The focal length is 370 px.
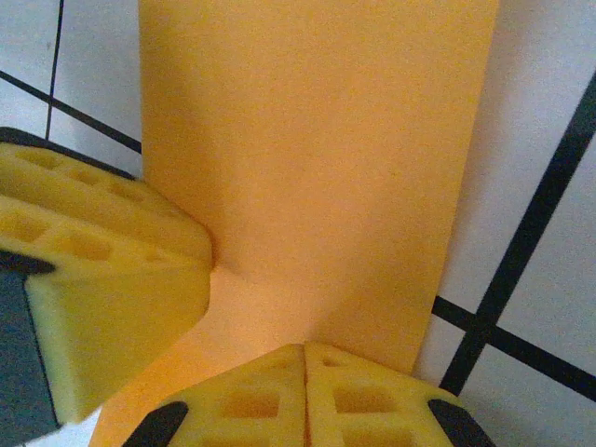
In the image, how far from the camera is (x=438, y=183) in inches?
2.82

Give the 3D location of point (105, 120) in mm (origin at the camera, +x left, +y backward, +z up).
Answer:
(76, -145, 42)

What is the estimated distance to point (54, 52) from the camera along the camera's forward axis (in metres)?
0.17

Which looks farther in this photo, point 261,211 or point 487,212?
point 261,211

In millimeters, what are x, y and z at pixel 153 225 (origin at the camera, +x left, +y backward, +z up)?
(40, -102, 0)

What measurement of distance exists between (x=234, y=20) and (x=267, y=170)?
0.04 m

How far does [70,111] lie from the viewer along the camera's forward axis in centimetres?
16.2

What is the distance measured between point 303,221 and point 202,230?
3.4cm

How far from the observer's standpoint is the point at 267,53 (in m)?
0.09

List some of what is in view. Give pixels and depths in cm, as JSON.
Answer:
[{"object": "paper", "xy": [317, 141], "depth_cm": 8.4}]

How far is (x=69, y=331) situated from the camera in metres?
0.07

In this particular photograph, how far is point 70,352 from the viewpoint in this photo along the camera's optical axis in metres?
0.07

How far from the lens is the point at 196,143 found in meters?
0.11

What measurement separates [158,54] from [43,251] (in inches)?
2.79

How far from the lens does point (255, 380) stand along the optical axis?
7.1 cm

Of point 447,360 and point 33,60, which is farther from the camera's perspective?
point 33,60

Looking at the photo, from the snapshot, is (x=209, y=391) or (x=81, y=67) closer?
(x=209, y=391)

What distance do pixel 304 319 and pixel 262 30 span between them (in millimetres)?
73
